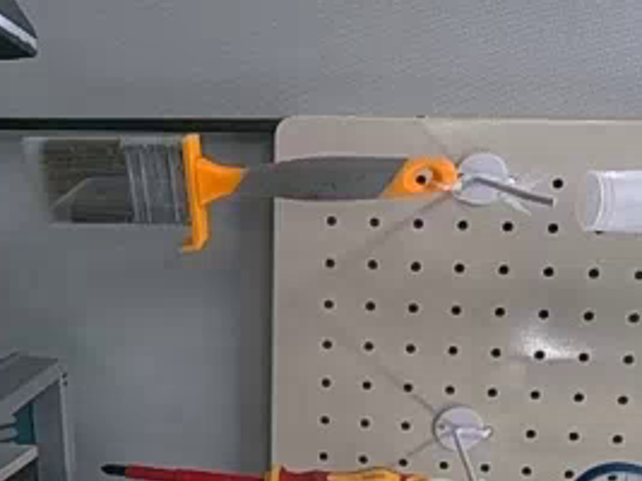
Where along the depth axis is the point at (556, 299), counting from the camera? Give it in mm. roughly 370 mm
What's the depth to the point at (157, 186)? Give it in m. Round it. roughly 0.28 m
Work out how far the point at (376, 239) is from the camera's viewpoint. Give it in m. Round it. roughly 0.37 m
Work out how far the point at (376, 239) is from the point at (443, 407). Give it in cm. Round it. roughly 14 cm
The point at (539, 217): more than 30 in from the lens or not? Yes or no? no
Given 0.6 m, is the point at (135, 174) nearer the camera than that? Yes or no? yes
